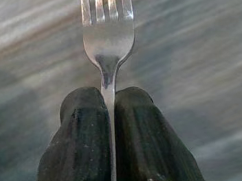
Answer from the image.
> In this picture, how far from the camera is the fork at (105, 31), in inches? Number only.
5
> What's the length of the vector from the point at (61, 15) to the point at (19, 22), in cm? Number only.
3
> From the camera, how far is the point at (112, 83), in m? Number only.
0.12
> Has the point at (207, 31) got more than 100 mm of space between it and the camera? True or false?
true
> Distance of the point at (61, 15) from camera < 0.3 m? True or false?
true
